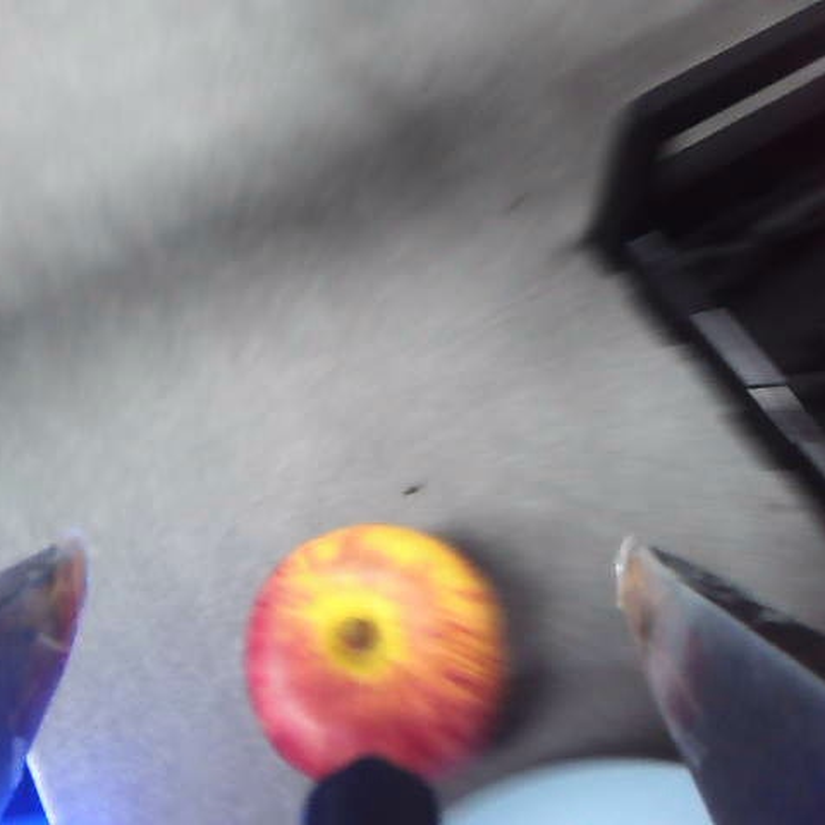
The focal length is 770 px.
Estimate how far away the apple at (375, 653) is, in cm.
21.5
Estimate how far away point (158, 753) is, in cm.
24.9
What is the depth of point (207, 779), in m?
0.245
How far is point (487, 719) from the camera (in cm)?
21.8
